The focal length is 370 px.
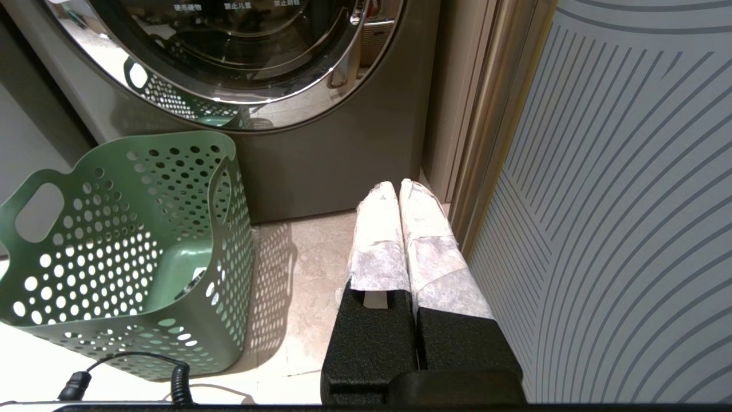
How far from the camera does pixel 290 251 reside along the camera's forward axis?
34.66 inches

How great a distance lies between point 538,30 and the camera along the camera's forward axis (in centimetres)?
32.9

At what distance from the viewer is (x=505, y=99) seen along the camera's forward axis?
1.287 ft

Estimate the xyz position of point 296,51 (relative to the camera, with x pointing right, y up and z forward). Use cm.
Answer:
(-12.4, 26.3, 63.3)

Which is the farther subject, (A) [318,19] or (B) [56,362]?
(B) [56,362]

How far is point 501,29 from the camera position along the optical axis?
36.6cm

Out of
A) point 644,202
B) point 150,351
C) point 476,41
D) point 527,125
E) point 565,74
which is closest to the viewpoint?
point 644,202

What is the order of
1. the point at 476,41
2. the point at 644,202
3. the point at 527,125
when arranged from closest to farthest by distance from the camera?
1. the point at 644,202
2. the point at 527,125
3. the point at 476,41

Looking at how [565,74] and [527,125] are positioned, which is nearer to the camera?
[565,74]

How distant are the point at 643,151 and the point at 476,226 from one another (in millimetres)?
282

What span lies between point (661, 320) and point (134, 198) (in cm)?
84.6

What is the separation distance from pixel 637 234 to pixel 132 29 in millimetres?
693

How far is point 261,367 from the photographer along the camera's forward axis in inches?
27.54

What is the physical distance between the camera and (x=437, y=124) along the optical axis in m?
0.851

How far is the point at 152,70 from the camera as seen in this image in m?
0.597

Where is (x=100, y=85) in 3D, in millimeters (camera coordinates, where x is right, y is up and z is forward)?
(-454, 201, 619)

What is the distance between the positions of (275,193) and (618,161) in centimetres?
70.4

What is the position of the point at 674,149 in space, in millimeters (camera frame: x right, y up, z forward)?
(189, 34, 227)

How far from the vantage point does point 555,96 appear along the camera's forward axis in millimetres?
329

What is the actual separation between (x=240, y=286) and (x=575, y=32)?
0.624m

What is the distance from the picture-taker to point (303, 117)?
71.2 cm

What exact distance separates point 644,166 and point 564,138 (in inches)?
3.28

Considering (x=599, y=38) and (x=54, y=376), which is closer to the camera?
(x=599, y=38)
